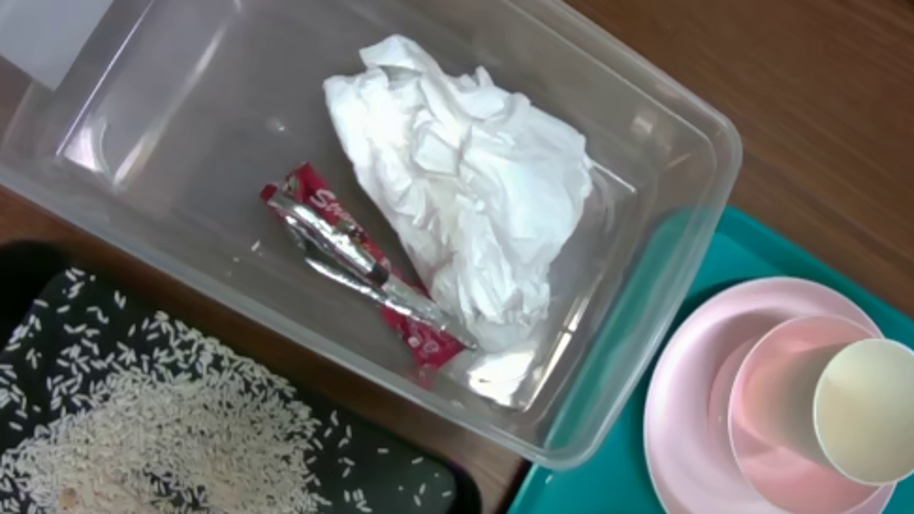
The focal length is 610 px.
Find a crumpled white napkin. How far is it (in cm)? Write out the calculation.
Pixel: (467, 183)
Endpoints: (393, 36), (548, 281)
Apparent size = √((548 - 393)² + (281 - 36)²) = 290 px
Actual size ≈ 15.4 cm
Distance from the camera = focal length × actual size / apparent size = 610 × 15.4 / 290 = 32.4 cm
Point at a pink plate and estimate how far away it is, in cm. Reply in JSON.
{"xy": [683, 428], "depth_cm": 38.1}
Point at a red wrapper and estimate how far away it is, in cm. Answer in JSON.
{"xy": [352, 258], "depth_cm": 30.2}
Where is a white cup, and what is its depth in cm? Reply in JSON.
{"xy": [877, 409], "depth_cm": 32.9}
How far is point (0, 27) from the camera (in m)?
0.260
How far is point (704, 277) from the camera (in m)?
0.395
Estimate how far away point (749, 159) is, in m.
0.406
